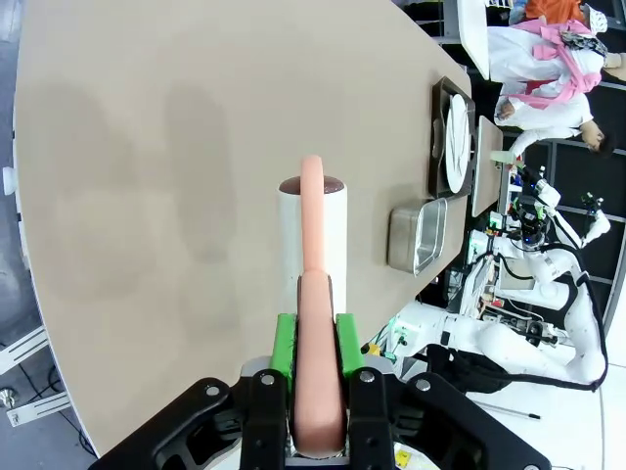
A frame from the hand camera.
**Tell me how far into the scene the spot at (205, 152) sits, measured from the camera.**
About 28.0 centimetres

**Estimate, in the real 3D scene, the distance from the spot at (254, 81) to the spot at (205, 152).**
About 8.7 centimetres

**the camera and the spot at (127, 242) more than 60 centimetres apart?**
No

**What's the 3D distance the spot at (322, 342) to the spot at (127, 242)?**
About 17.9 centimetres

**So is the spot at (575, 105) further from the camera than 300 centimetres, would you say?**
No

**Which is closer to the camera if you compare the spot at (614, 162) and the spot at (322, 342)?**
The spot at (322, 342)

**What is the depth value of the spot at (86, 27)?**
About 17.2 centimetres

**How far is the spot at (614, 162) to the spot at (575, 105)?**
About 290.8 centimetres

